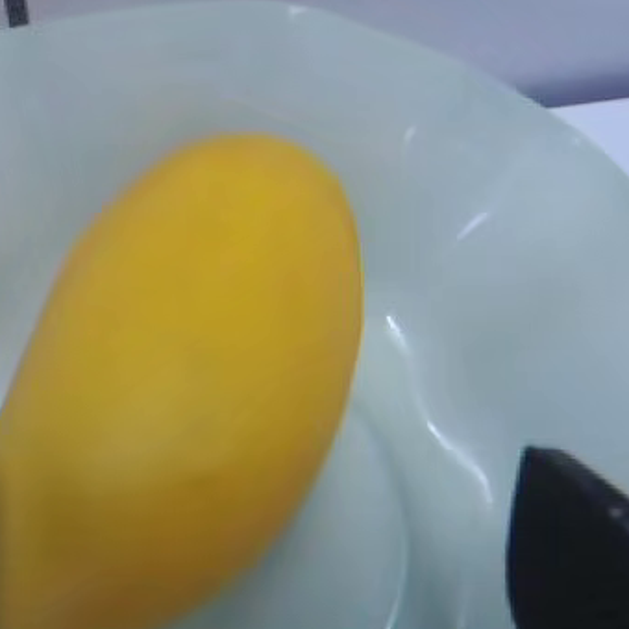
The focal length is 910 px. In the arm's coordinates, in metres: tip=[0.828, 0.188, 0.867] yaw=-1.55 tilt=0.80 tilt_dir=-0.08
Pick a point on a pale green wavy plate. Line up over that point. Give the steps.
Pale green wavy plate: at (554, 282)
Where the gripper would land: (192, 596)
Error right in the image ≈ 0.073 m
Error up in the image ≈ 0.062 m
Image right, in the arm's axes = (cos(yaw), sin(yaw)) = (cos(-1.55), sin(-1.55)) = (0.021, -1.000)
Image up, in the arm's axes = (-sin(yaw), cos(yaw)) = (1.000, 0.021)
Move = error right * image right + error up * image up = 0.073 * (0.021, -1.000) + 0.062 * (1.000, 0.021) = (0.064, -0.072) m
Goal = tip + move = (0.828, 0.188) + (0.064, -0.072) = (0.892, 0.116) m
Length of the move = sqrt(0.064^2 + (-0.072)^2) = 0.096 m
Lined up before the move (within 0.02 m)? 0.096 >= 0.02, so no
